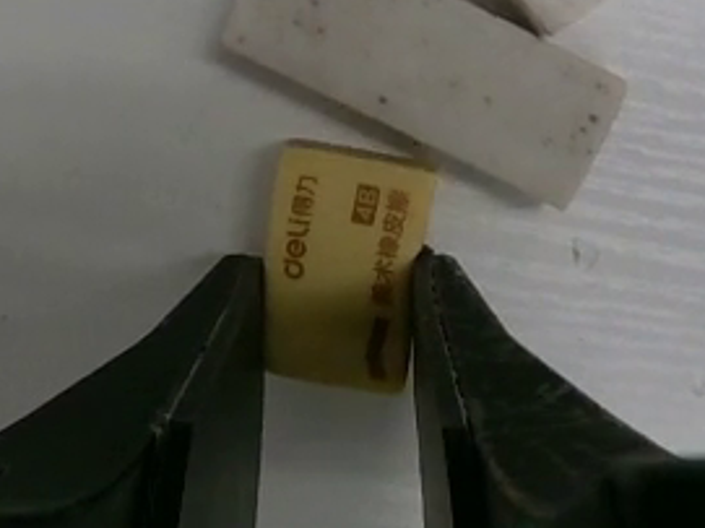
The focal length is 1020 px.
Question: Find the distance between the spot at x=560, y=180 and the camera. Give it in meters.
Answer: Approx. 0.141 meters

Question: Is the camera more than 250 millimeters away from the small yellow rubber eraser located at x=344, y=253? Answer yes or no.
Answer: No

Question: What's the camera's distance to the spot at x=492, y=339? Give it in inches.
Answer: Approx. 4.2 inches

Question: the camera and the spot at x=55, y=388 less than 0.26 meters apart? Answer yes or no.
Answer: Yes

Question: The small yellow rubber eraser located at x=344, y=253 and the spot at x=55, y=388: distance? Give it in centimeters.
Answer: Approx. 5.2 centimeters

